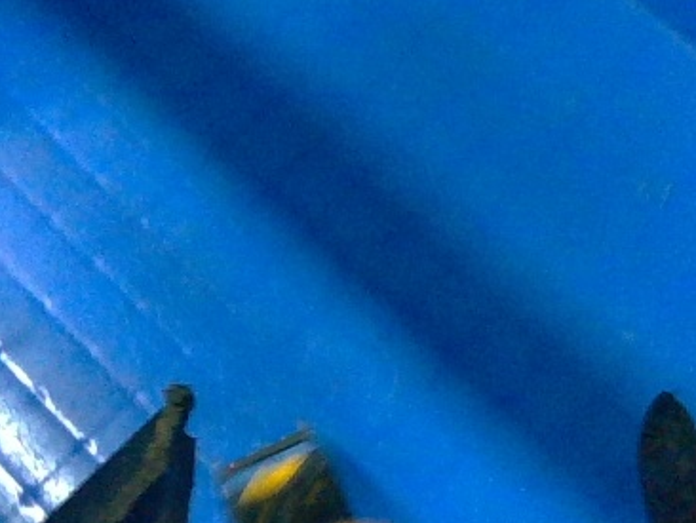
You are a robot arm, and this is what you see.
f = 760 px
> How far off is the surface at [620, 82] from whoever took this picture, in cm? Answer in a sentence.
The camera is separated from the surface at [620, 82] by 27 centimeters.
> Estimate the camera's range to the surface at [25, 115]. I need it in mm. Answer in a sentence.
The depth of the surface at [25, 115] is 263 millimeters.
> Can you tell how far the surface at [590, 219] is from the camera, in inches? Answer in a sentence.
The surface at [590, 219] sits 10 inches from the camera.
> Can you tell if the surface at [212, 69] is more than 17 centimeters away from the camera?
Yep.
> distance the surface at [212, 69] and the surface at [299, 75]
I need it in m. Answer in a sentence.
The 3D distance between the surface at [212, 69] and the surface at [299, 75] comes to 0.03 meters.
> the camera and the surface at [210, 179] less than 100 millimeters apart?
Nope.
